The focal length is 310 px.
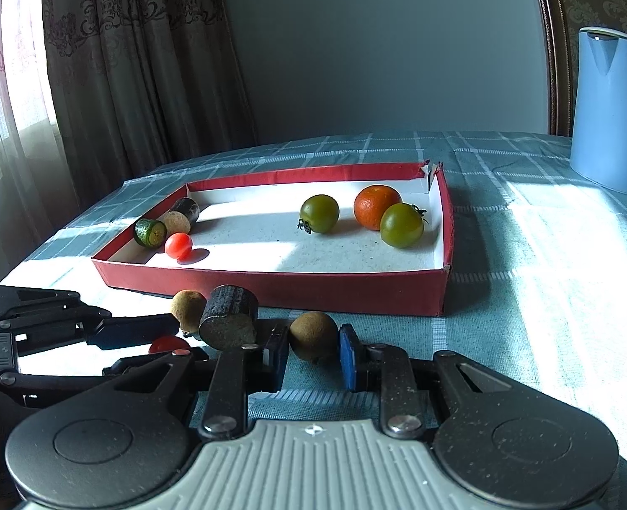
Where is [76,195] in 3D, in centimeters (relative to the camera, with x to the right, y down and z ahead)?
(-71.9, -18.2, 74.1)

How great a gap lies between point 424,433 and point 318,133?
1325 mm

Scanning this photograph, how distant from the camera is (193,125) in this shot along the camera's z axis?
3.484ft

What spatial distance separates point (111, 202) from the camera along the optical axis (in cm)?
58.3

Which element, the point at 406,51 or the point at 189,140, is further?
the point at 189,140

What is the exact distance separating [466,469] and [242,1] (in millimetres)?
1560

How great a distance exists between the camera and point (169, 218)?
32.6cm

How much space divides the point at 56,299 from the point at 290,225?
0.225 metres

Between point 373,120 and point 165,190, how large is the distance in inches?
34.22

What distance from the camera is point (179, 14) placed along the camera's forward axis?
92.5 centimetres

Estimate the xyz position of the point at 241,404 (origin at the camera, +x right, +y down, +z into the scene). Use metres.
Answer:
(-0.016, 0.034, 0.064)

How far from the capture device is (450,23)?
2.488 ft

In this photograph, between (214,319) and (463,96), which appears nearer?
(214,319)

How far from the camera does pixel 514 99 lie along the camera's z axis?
79.1 cm

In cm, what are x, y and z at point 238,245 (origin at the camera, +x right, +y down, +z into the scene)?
(-7.2, -0.9, 29.7)

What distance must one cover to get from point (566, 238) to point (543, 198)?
88 millimetres

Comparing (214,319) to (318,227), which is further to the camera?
(318,227)

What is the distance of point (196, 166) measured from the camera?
1.956 feet

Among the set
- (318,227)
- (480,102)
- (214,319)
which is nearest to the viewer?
(214,319)

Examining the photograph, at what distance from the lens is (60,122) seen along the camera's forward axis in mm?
645

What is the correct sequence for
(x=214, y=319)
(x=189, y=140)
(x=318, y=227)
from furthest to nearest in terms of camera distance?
(x=189, y=140) → (x=318, y=227) → (x=214, y=319)

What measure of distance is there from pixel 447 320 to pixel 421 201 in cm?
16.7

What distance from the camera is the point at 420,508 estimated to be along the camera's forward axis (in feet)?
0.114
